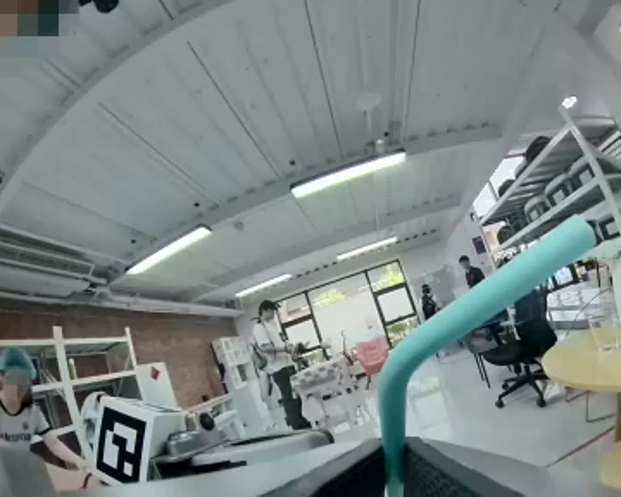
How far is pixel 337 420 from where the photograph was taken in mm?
3042

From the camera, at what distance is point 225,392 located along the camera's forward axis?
5005mm

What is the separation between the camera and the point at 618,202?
0.94 meters

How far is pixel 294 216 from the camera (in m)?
3.98

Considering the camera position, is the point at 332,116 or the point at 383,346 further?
the point at 383,346

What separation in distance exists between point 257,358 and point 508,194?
3592mm

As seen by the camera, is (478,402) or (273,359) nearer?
(478,402)

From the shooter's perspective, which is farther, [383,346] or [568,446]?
[383,346]

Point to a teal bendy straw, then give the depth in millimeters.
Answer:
(471, 306), 61 millimeters

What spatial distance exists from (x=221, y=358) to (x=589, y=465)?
5762mm

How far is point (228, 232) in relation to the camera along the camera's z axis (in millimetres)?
3859

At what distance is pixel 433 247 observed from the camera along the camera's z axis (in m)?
4.63

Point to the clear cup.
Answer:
[604,332]

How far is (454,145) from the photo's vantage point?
2.75m

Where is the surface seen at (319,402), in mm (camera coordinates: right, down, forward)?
(33, 2204, 3399)

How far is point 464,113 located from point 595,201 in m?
1.67

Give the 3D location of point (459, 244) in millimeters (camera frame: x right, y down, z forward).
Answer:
(2913, -195, 4665)

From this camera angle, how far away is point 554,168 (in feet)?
5.64

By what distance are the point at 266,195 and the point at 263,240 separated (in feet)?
4.46
